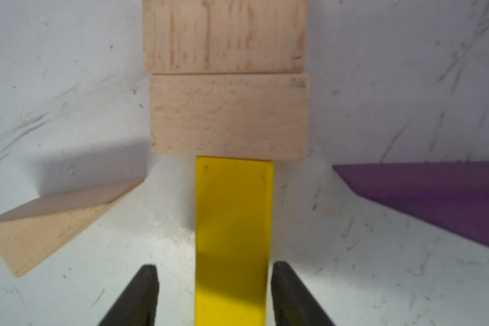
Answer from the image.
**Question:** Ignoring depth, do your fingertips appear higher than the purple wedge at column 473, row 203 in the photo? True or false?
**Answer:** False.

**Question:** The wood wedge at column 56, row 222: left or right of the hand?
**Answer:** The answer is left.

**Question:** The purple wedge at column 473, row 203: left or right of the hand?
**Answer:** The answer is right.

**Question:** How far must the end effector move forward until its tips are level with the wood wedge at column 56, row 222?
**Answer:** Still 10 millimeters.

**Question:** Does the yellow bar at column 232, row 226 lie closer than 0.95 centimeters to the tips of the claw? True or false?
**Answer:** false

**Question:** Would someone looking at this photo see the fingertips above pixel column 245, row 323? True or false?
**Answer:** True.

